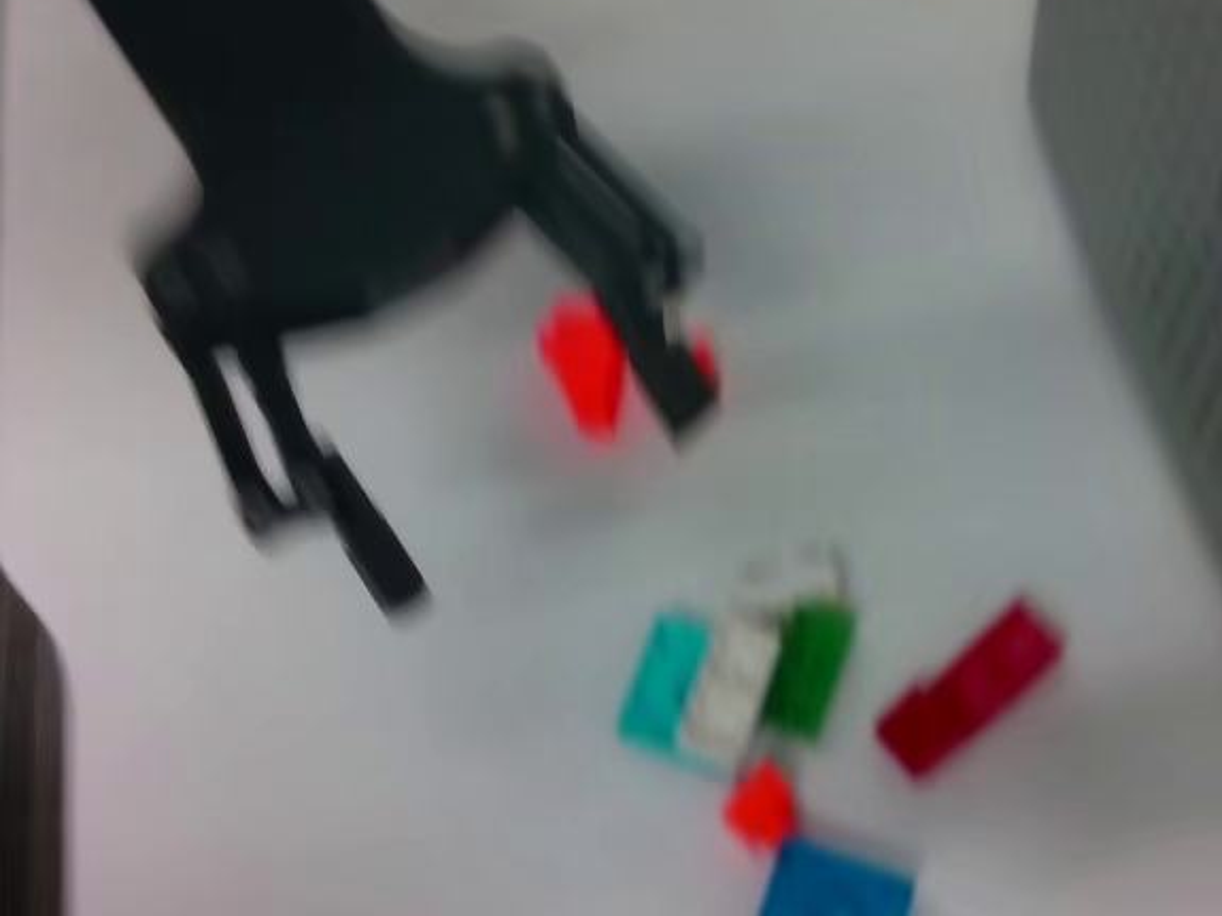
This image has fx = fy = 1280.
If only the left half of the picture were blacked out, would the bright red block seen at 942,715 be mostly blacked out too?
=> no
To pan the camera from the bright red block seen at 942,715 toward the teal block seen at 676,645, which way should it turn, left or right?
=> left
